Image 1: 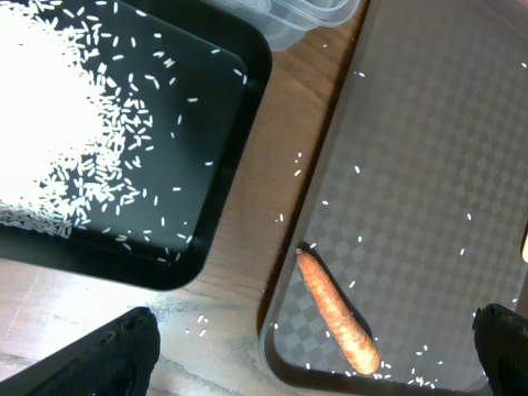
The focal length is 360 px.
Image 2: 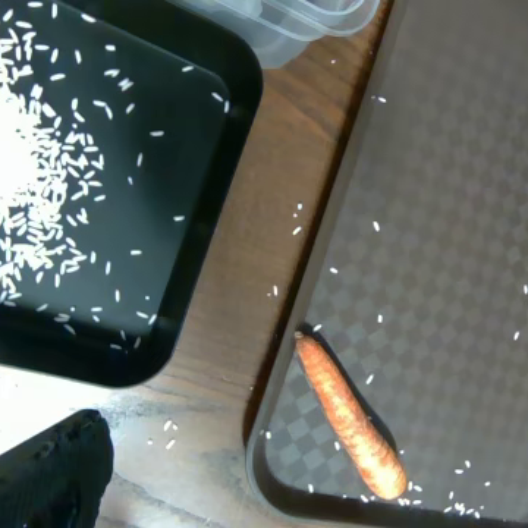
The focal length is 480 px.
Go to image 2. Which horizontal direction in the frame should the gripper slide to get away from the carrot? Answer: left
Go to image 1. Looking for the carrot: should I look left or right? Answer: right
